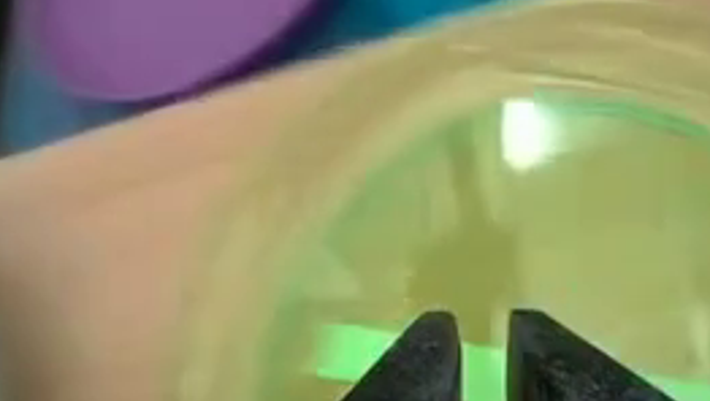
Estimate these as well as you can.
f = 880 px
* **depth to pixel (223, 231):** 205 millimeters
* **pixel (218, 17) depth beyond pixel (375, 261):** 255 millimeters
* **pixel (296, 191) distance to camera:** 202 millimeters
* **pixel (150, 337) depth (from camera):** 200 millimeters
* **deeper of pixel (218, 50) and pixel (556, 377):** pixel (218, 50)
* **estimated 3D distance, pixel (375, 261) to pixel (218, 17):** 284 millimeters
